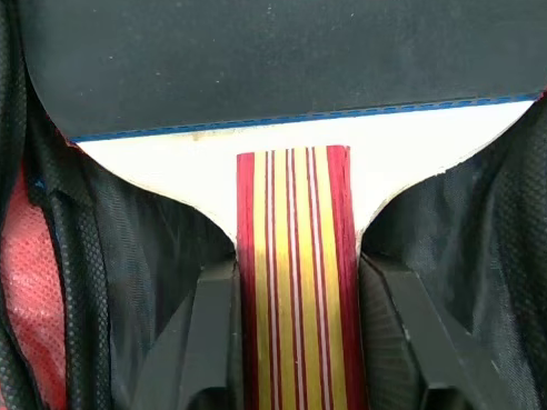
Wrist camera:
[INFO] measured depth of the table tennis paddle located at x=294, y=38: 9.9 centimeters
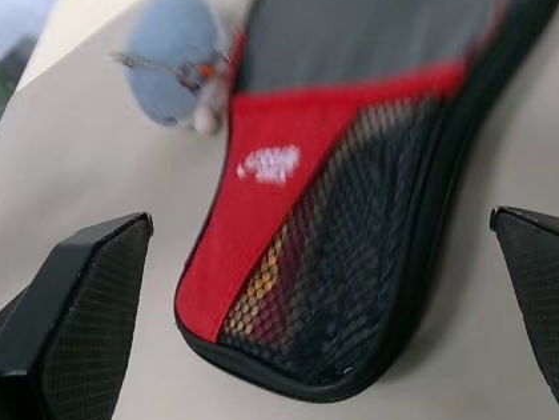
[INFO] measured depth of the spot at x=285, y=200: 20.9 centimeters
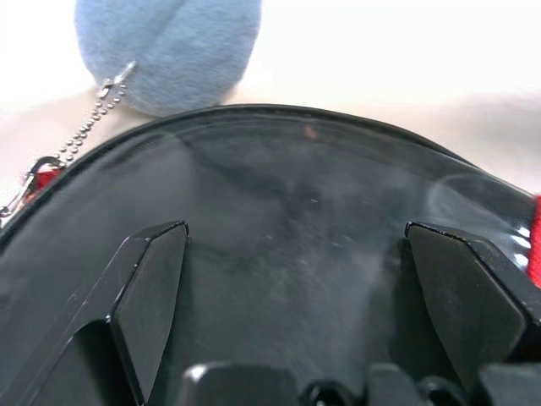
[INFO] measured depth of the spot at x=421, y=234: 9.5 centimeters
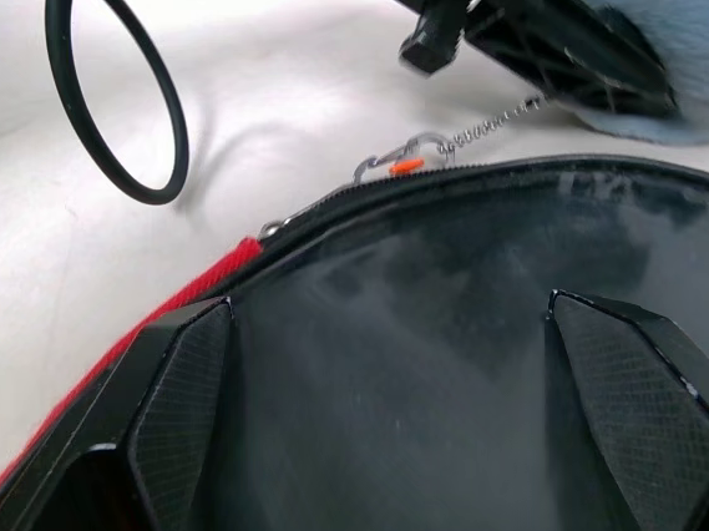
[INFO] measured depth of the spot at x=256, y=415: 9.4 centimeters
